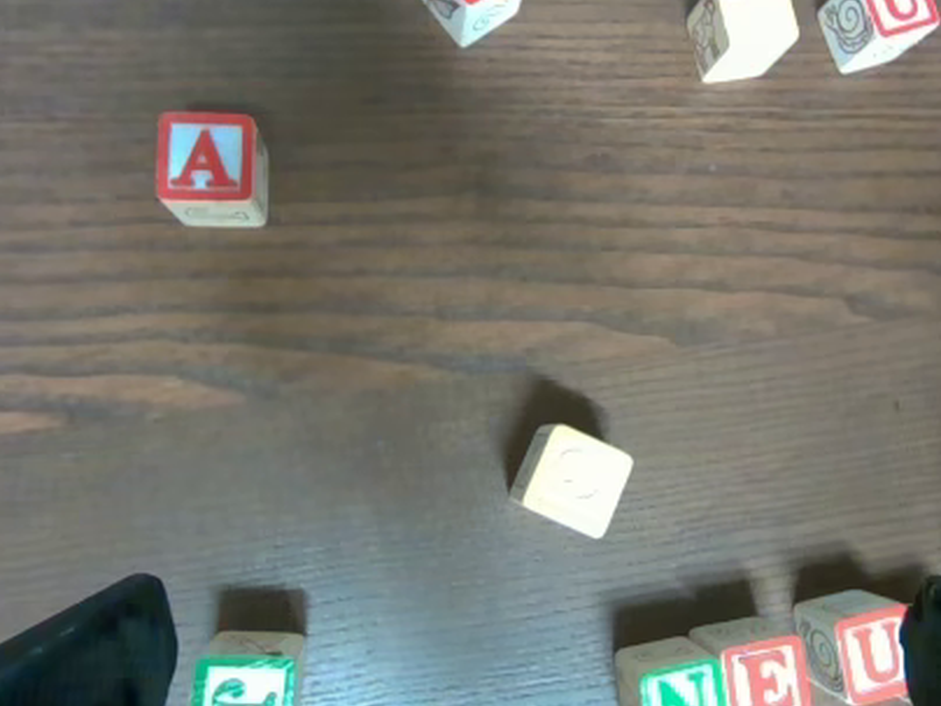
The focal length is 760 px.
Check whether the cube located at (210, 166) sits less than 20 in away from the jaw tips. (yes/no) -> Yes
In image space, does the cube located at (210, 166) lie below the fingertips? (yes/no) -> No
